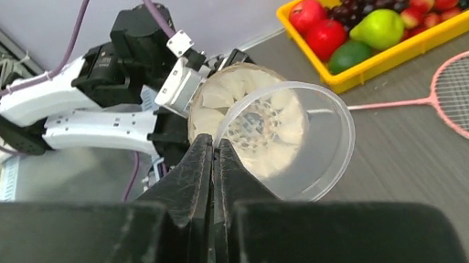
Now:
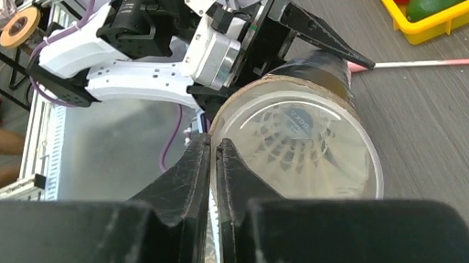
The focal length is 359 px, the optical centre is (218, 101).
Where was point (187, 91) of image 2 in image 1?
[148, 138]
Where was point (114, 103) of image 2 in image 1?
[67, 160]
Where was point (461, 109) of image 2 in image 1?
[378, 143]
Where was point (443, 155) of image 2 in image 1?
[368, 183]
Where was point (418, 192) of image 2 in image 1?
hidden
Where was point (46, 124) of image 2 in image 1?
out of view
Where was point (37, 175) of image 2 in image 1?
out of view
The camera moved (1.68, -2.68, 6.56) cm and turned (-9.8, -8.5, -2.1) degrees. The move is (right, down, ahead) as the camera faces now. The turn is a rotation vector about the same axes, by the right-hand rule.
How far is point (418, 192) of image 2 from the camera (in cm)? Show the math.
Match in image 1: hidden, so can't triangulate
Depth ≈ 45.7 cm
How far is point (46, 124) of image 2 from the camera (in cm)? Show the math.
Match in image 1: out of view, so can't triangulate
Depth ≈ 85.7 cm
